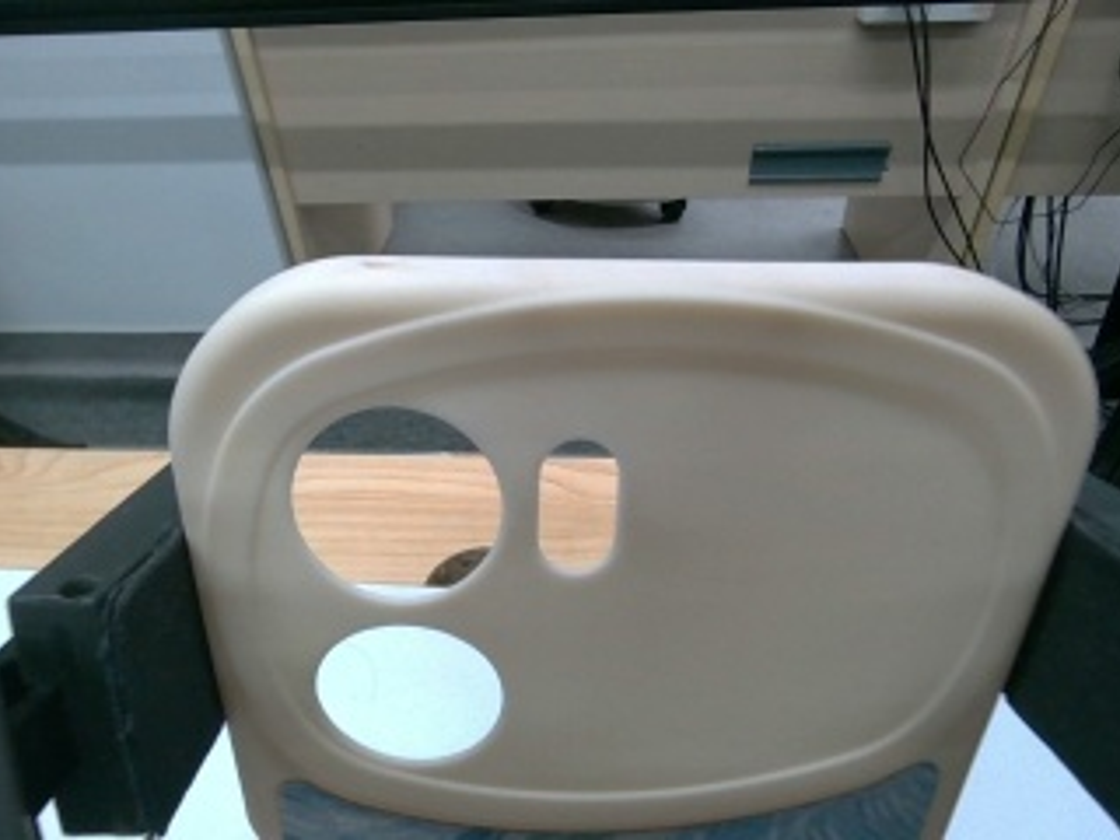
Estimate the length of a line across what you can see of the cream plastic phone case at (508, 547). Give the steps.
Actual size ≈ 8.0 cm
Edges: (194, 547), (1055, 547)
Size in the image = 1055 - 194 = 861 px
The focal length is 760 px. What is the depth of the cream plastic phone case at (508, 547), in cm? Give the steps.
Depth = focal length * actual size / size in the image = 760 * 8.0 / 861 = 7.1 cm
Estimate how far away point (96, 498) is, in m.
0.373
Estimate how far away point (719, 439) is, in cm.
6.5
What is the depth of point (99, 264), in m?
1.406
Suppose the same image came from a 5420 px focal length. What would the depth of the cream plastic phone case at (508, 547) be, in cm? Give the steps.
Depth = focal length * actual size / size in the image = 5420 * 8.0 / 861 = 50.4 cm
